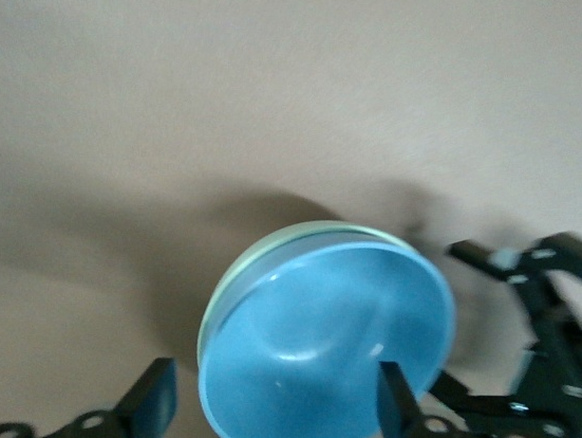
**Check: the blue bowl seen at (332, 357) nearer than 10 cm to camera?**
No.

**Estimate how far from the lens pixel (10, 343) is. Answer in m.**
Approximately 0.236 m.

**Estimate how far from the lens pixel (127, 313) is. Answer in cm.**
Approximately 24.5 cm.

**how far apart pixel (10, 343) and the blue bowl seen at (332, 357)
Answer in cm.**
Approximately 18.8 cm.

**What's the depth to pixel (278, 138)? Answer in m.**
Approximately 0.232 m.

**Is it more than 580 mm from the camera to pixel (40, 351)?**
No.

